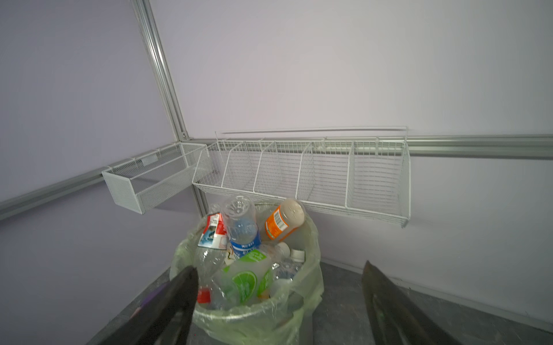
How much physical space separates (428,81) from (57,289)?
0.990m

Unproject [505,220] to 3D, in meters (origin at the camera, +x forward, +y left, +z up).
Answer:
(0.419, -0.488, -0.112)

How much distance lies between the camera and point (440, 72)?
14.68 inches

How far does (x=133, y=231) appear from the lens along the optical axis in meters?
0.653

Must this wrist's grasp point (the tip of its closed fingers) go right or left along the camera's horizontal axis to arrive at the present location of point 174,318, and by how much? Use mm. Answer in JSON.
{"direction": "left", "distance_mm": 45}

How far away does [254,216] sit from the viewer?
38.0 cm

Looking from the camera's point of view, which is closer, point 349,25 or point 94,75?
point 349,25

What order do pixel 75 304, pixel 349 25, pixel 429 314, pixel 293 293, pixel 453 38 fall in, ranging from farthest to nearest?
pixel 75 304, pixel 429 314, pixel 349 25, pixel 453 38, pixel 293 293

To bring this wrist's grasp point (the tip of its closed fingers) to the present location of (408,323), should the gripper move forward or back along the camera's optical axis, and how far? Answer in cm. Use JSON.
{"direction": "back", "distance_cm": 3.4}

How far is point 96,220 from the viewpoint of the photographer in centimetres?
56.6

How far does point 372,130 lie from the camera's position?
46.4 cm

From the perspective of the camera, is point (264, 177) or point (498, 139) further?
point (264, 177)

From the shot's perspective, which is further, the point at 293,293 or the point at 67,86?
the point at 67,86

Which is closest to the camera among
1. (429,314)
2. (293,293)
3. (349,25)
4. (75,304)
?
(293,293)

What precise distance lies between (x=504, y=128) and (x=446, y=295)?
0.414m

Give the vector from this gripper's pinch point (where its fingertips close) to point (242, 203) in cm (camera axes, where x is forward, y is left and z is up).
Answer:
(27.7, 7.0, -1.7)

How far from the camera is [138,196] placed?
0.507 m

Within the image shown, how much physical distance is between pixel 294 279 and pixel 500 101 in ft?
1.533

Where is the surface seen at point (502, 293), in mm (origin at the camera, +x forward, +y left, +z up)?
(468, -538, -291)

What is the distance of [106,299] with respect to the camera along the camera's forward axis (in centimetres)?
59.4

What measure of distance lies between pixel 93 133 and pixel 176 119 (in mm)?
250

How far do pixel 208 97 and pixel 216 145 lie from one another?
0.508 ft

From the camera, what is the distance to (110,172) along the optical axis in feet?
1.852

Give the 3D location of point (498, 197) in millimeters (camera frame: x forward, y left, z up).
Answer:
(410, -463, -63)

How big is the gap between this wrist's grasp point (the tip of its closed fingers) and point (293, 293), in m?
0.210

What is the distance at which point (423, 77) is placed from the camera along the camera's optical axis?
1.270ft

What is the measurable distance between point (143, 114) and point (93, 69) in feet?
0.527
